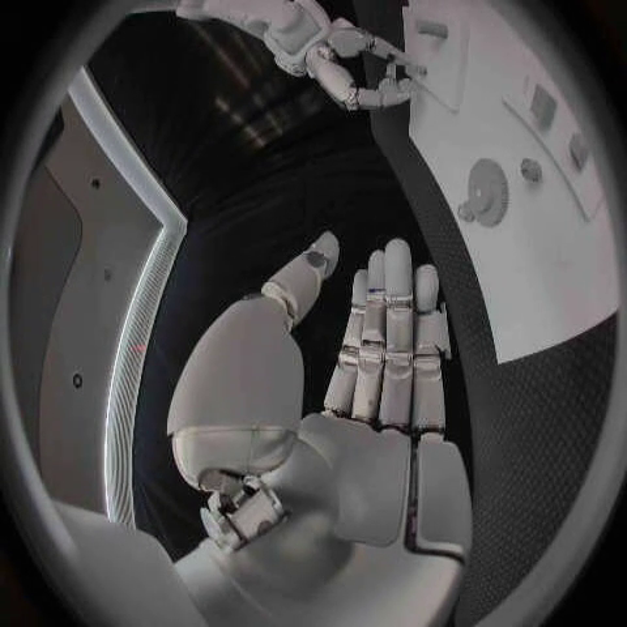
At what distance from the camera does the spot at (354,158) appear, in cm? 97.0 cm
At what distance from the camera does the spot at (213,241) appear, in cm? 119.6 cm
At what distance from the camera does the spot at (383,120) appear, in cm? 40.5 cm
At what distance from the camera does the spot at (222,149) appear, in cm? 105.3 cm
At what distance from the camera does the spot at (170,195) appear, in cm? 119.6 cm
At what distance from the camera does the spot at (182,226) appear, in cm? 142.0 cm
